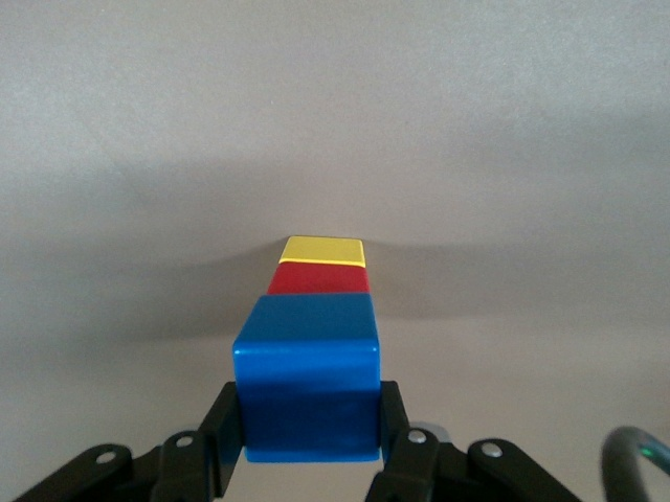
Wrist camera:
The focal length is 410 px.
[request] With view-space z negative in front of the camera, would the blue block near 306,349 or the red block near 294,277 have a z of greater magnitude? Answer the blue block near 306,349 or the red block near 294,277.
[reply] the red block
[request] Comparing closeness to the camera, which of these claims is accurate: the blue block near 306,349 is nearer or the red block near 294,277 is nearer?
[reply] the blue block is nearer
